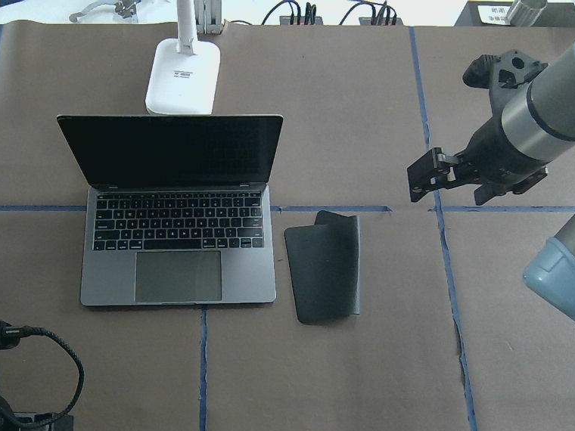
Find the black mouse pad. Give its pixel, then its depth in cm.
(324, 254), 86.2 cm
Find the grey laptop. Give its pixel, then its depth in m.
(178, 212), 0.890 m
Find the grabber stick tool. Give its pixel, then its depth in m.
(125, 8), 1.169 m
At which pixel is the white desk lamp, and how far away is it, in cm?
(182, 79), 96.6 cm
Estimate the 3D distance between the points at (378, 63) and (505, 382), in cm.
62.0
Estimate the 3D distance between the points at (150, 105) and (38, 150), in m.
0.214
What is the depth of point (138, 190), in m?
0.898
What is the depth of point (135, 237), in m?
0.864
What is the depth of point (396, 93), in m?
0.986
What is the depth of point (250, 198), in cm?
89.3
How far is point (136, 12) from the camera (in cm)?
117.1
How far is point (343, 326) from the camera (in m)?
0.828
